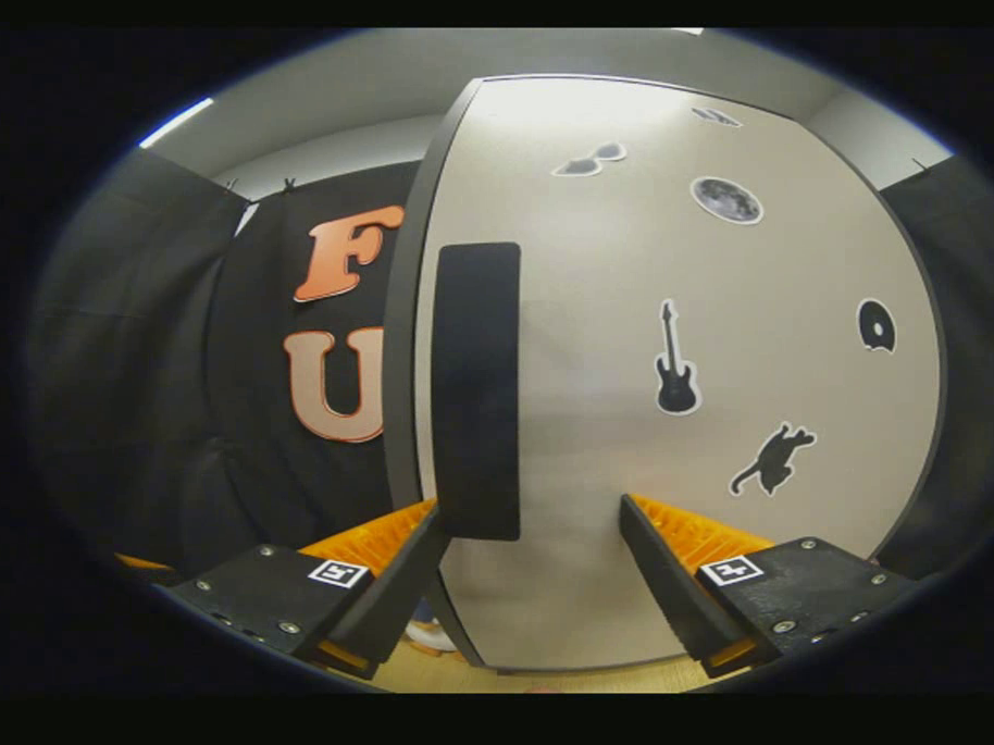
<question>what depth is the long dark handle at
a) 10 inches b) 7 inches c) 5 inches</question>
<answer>c) 5 inches</answer>
